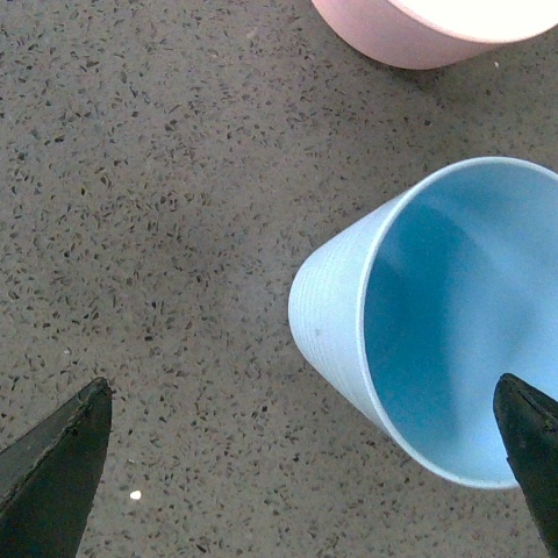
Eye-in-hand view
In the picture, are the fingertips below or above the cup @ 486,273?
Below.
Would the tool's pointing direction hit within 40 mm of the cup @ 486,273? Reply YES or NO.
NO.
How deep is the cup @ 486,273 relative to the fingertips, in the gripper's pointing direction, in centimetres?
5.5 cm.
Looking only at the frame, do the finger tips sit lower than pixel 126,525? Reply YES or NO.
NO.
